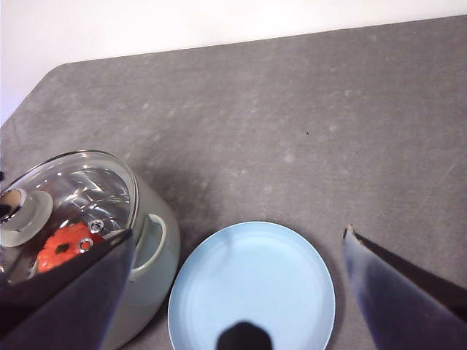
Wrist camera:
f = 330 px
[request] Bucketing x into two bins where bin 0 is the left half, which does the lid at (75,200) fall in, column 0 or column 1?
[reply] column 0
[request] Is the lid closer to the right or left edge of the photo?
[reply] left
